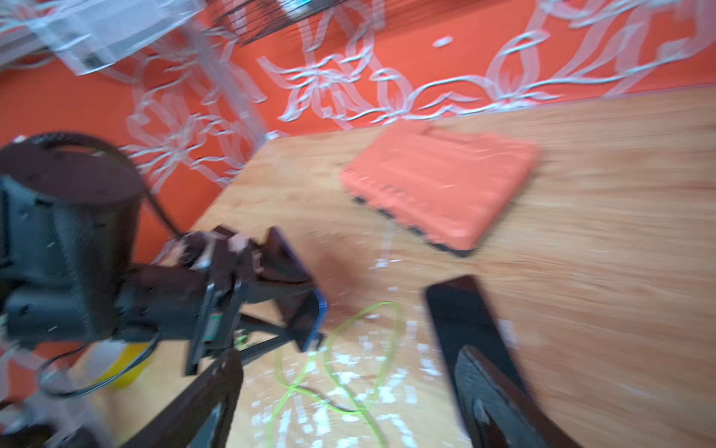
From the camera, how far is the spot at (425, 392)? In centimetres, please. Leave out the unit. 27
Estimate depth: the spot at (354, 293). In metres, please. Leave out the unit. 0.37
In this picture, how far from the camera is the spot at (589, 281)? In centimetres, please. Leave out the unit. 27
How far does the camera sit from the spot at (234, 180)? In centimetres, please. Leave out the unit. 76
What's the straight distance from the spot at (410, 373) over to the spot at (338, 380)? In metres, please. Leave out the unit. 0.09
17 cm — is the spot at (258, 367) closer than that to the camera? no
